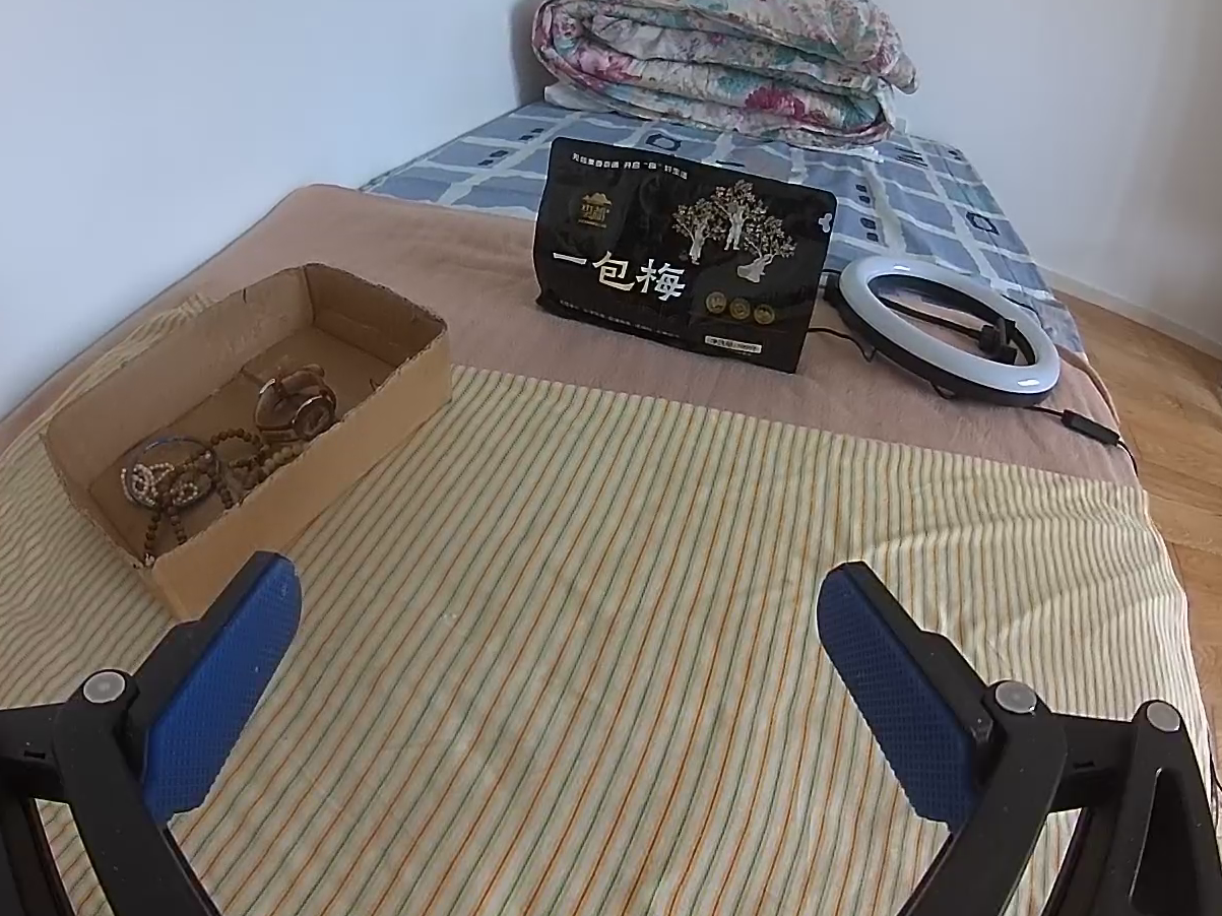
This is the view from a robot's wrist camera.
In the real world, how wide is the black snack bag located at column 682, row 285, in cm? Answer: Close to 15.0 centimeters.
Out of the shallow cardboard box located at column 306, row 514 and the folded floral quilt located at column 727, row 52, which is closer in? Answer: That would be the shallow cardboard box.
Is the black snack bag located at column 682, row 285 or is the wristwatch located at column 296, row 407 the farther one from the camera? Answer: The black snack bag, I'd say.
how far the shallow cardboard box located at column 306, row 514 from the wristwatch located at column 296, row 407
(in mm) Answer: Close to 106 millimeters.
